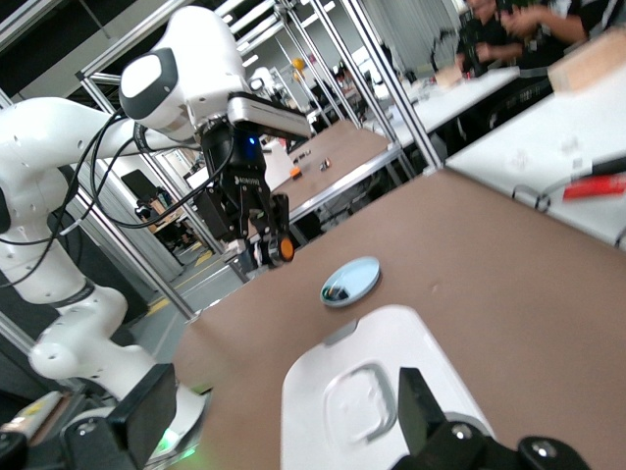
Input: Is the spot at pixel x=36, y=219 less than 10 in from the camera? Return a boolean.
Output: False
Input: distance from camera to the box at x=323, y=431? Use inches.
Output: 18.6 in.
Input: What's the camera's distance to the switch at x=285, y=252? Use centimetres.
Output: 45.9 cm.
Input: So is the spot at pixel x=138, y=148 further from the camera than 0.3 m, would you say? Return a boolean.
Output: True
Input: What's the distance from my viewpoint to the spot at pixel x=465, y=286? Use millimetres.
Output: 795 mm.
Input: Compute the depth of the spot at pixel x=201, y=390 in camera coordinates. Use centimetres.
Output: 105.5 cm.
